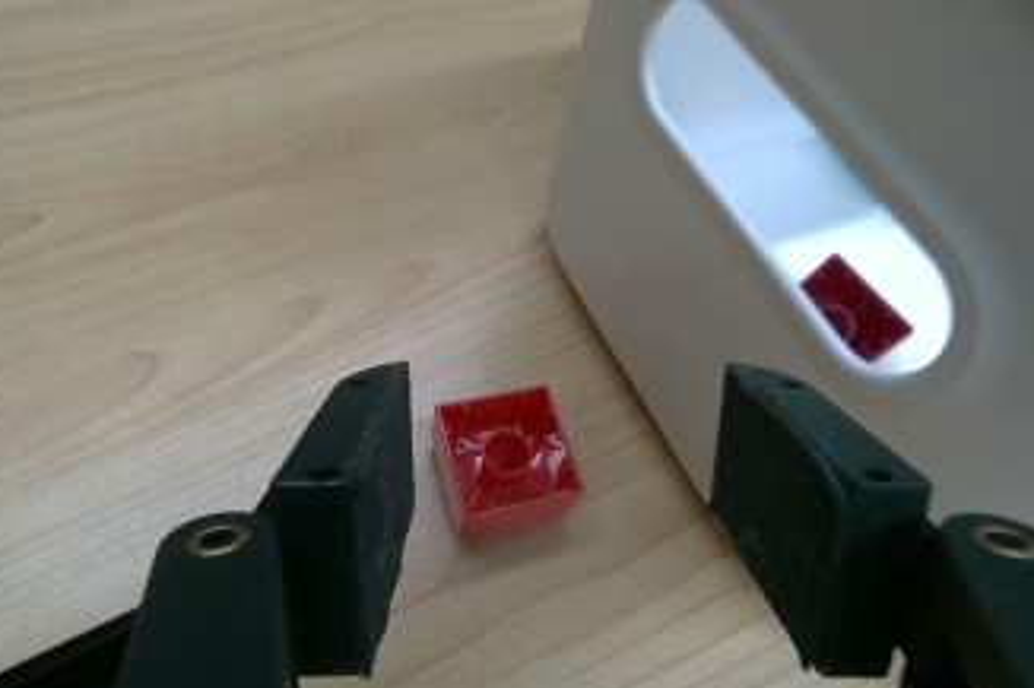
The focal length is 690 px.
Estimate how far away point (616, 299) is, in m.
0.19
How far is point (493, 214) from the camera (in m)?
0.24
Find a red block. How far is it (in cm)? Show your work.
Pixel: (509, 473)
Edges: (490, 396), (522, 525)
Size in pixels = sqrt((522 - 490)^2 + (525 - 396)^2) = 133 px
True size: about 3.5 cm
Distance = focal length * true size / size in pixels = 690 * 3.5 / 133 = 18.2 cm
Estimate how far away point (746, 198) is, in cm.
25.5
